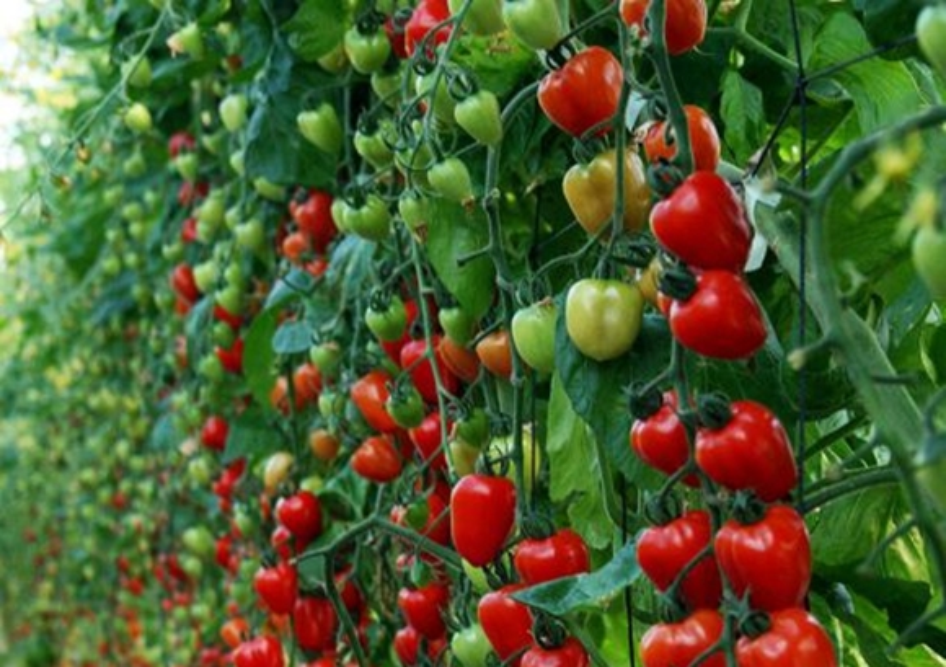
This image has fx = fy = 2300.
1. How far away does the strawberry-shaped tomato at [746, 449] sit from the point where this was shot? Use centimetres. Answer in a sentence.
The strawberry-shaped tomato at [746, 449] has a depth from the camera of 82.9 centimetres.
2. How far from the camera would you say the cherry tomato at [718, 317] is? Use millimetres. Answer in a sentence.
The distance from the camera to the cherry tomato at [718, 317] is 835 millimetres.
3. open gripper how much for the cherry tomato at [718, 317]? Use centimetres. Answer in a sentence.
The real width of the cherry tomato at [718, 317] is roughly 3.2 centimetres.
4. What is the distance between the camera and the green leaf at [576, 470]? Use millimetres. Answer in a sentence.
The camera sees the green leaf at [576, 470] at a depth of 1080 millimetres.
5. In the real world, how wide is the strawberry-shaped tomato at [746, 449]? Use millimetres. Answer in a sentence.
A grasp on the strawberry-shaped tomato at [746, 449] requires a jaw opening of about 32 millimetres.
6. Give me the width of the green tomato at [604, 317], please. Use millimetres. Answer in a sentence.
The width across the green tomato at [604, 317] works out to 32 millimetres.
